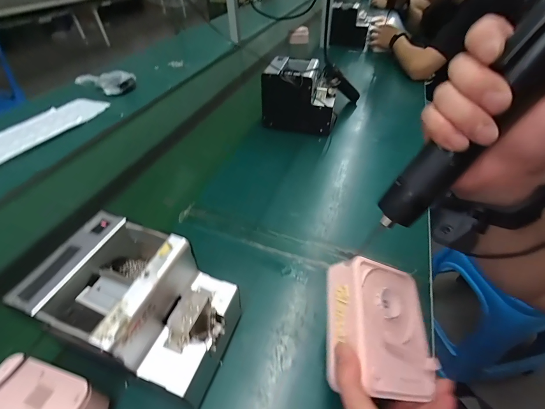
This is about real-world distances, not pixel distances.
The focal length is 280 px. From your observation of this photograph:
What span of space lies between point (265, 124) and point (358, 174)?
290 mm

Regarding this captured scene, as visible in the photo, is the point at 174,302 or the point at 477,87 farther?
the point at 174,302

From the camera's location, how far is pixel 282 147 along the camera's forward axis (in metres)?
0.756

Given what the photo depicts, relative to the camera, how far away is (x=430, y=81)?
1083 millimetres

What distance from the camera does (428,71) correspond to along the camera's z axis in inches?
39.83

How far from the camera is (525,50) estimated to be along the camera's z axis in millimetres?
171

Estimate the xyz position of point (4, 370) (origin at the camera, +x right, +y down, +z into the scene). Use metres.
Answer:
(-0.294, 0.182, 0.307)

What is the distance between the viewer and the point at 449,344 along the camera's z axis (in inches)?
36.42

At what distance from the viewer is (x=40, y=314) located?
0.252 meters

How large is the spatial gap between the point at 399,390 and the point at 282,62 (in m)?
0.727

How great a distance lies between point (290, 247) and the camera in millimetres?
484

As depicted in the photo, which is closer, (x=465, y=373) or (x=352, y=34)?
(x=465, y=373)

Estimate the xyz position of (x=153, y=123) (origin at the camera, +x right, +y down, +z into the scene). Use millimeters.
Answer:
(-427, -290, 1009)

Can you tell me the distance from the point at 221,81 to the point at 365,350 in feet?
3.719

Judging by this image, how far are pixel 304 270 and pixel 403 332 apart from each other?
0.633ft

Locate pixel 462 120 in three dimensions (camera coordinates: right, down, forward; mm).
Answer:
(126, -55, 186)

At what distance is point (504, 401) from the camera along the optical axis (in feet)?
2.777

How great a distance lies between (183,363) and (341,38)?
1458 mm

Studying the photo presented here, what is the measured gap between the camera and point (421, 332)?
29.5cm

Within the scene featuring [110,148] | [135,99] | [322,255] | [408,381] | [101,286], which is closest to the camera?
[408,381]

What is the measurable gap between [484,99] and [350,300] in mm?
202

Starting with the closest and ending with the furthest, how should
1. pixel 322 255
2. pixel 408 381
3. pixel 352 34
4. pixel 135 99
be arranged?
1. pixel 408 381
2. pixel 322 255
3. pixel 135 99
4. pixel 352 34

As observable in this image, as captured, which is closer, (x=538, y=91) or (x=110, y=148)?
(x=538, y=91)
